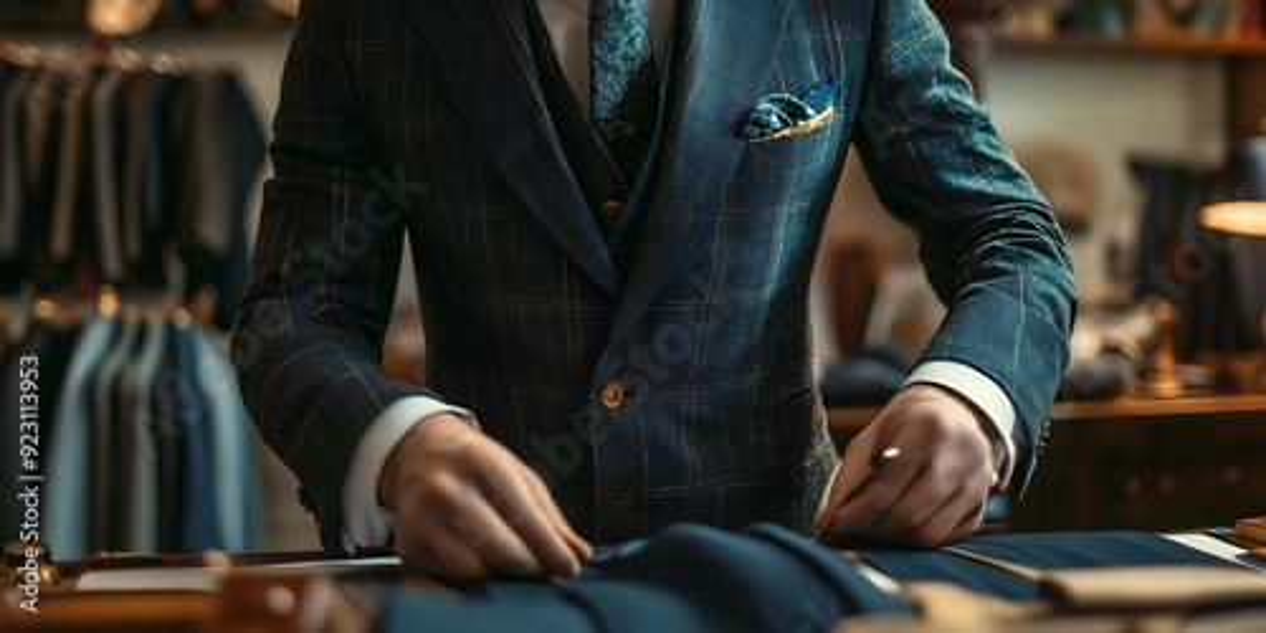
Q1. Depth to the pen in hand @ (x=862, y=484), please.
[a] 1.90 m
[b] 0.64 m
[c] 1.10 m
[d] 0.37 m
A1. a

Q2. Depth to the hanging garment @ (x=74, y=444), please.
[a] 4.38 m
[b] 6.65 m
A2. a

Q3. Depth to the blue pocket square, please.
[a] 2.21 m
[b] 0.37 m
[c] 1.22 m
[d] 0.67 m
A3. a

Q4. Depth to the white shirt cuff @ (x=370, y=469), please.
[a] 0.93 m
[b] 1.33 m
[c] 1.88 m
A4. c

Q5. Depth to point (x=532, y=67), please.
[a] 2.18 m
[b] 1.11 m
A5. a

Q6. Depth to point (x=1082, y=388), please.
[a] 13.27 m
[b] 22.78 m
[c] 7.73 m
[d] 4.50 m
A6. d

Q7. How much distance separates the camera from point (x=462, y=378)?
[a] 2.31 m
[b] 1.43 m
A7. a

